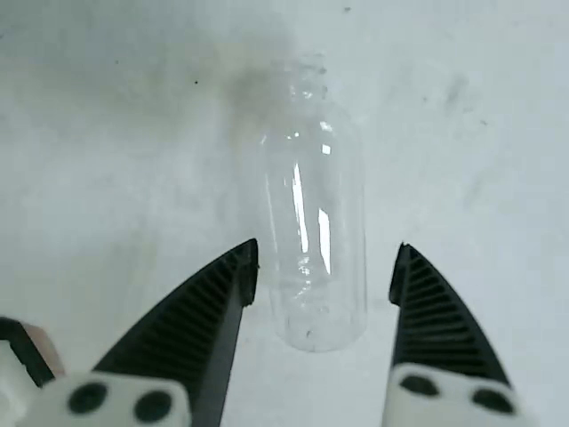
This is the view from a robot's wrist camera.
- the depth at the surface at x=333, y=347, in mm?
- 207 mm.
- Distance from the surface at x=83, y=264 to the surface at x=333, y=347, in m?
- 0.127 m.
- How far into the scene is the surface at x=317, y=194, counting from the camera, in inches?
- 7.1 in.
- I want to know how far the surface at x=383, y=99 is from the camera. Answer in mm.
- 173 mm.
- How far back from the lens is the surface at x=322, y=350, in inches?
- 8.1 in.
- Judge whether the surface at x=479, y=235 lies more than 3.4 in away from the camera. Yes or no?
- Yes.
